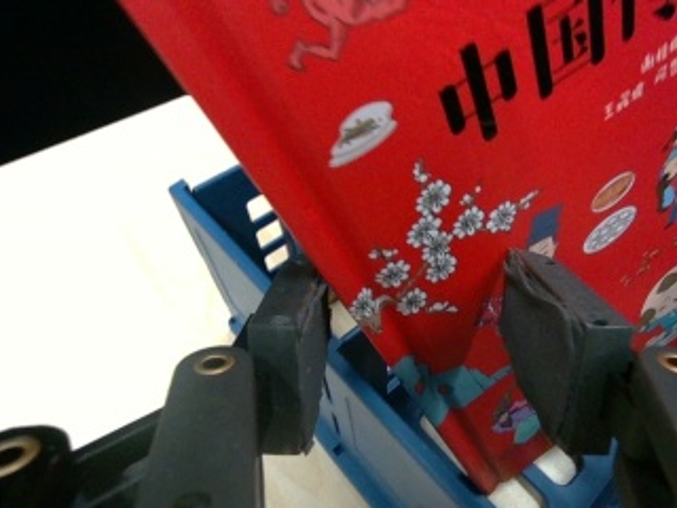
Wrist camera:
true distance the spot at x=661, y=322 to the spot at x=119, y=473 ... 18.3 cm.
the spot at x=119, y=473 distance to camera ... 6.4 cm.
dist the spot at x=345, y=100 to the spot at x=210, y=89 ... 2.1 cm.
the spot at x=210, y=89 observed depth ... 6.8 cm.
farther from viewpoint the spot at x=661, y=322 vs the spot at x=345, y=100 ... The spot at x=661, y=322.
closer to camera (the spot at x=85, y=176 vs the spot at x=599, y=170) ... The spot at x=599, y=170.
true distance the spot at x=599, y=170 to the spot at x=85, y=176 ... 31.5 cm.
